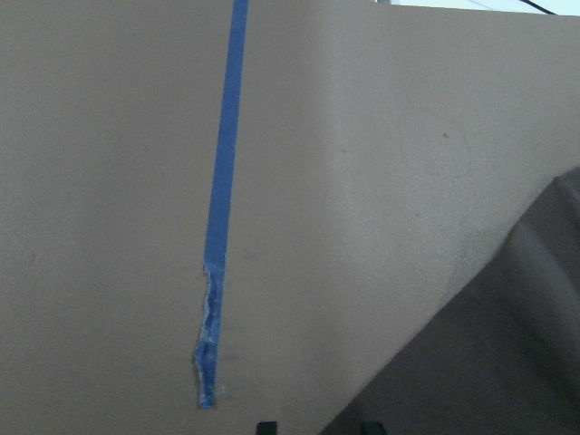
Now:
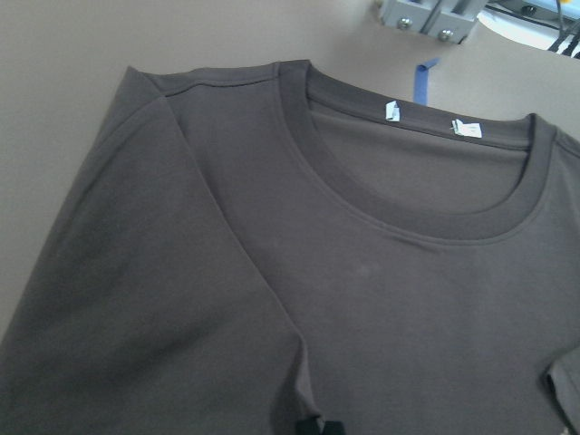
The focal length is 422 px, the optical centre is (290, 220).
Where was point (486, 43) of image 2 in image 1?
out of view
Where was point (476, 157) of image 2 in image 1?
out of view
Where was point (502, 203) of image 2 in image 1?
out of view
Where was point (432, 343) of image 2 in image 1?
out of view
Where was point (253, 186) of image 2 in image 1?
out of view
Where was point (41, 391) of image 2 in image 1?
out of view
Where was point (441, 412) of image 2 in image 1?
out of view
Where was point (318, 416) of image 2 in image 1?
out of view
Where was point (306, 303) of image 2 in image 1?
out of view
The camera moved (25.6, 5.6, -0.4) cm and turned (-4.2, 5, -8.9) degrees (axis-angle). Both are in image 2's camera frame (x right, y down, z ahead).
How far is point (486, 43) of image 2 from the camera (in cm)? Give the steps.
In image 1: out of view, so can't triangulate
Depth: about 33.0 cm
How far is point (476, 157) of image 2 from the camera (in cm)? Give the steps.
In image 1: out of view, so can't triangulate
Depth: about 28.3 cm
